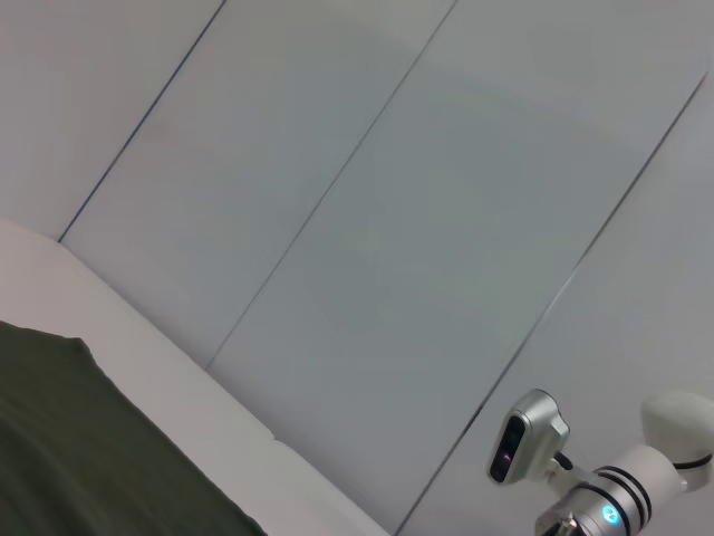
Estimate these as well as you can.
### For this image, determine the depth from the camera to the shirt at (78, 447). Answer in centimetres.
54.1cm

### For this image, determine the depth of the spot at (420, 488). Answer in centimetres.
90.2cm

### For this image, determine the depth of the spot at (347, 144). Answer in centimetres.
107.1cm

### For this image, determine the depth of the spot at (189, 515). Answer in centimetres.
55.4cm

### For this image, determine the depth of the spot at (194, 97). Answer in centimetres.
119.2cm

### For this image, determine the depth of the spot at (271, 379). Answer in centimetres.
101.7cm

